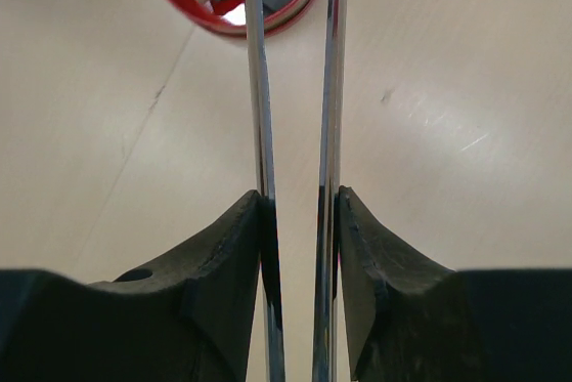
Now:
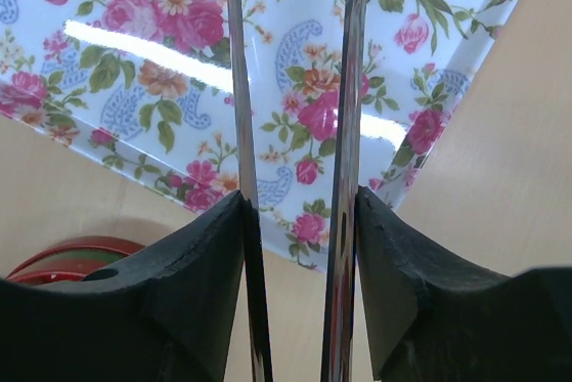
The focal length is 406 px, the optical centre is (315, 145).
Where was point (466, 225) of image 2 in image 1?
out of view
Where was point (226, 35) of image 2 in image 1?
out of view
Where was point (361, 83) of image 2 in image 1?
out of view
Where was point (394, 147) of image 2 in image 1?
out of view
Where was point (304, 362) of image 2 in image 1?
[408, 17]
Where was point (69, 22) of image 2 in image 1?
out of view
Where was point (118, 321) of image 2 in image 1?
on the gripper
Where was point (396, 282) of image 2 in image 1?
on the gripper
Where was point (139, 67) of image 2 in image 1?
out of view
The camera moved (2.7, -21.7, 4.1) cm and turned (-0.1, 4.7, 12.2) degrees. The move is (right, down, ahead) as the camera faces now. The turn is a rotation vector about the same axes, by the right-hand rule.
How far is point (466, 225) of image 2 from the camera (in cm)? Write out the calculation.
In image 1: out of view, so can't triangulate
Estimated depth ≈ 22.4 cm
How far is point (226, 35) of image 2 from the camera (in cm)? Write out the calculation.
In image 1: out of view, so can't triangulate
Estimated depth ≈ 20.3 cm
